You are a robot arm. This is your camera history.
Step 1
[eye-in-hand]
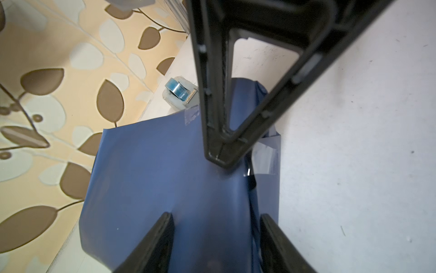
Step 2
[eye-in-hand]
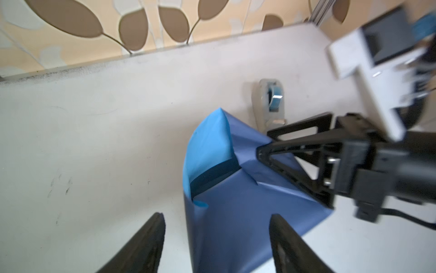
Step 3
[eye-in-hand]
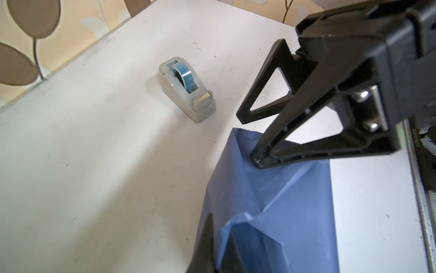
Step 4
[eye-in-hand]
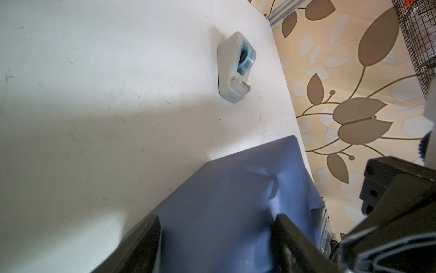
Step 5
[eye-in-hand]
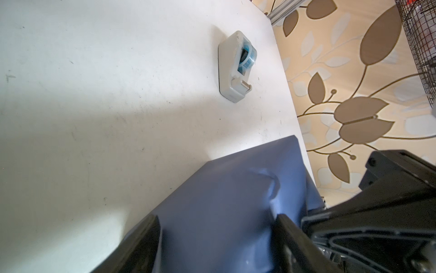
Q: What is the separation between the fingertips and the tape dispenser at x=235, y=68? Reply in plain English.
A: My estimate: 248 millimeters.
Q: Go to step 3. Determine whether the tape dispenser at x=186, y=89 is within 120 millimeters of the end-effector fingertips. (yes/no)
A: no
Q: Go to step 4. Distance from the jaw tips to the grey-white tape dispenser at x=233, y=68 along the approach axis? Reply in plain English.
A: Looks like 236 millimeters.
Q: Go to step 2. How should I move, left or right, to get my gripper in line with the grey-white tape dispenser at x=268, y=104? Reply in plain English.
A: Right, no doubt.
